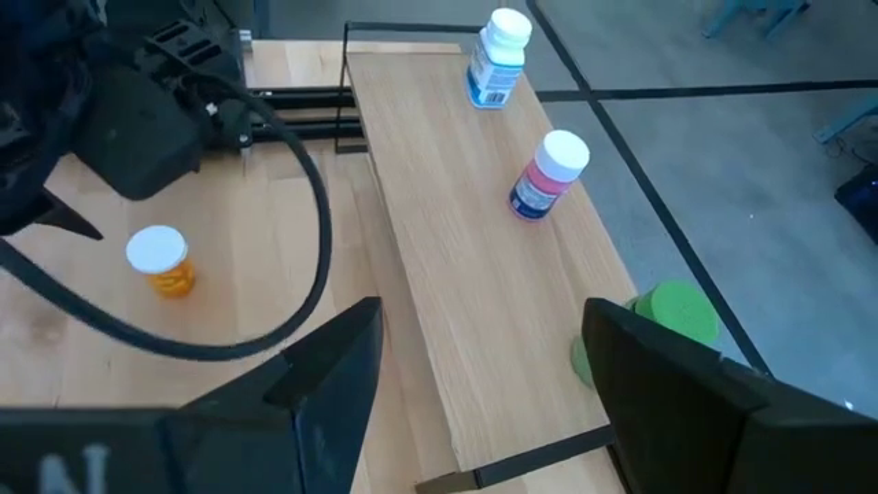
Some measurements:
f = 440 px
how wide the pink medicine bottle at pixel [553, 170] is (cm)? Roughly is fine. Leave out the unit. 4
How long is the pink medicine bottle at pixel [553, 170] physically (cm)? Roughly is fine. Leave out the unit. 8
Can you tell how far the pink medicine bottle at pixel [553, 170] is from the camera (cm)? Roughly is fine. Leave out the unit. 34
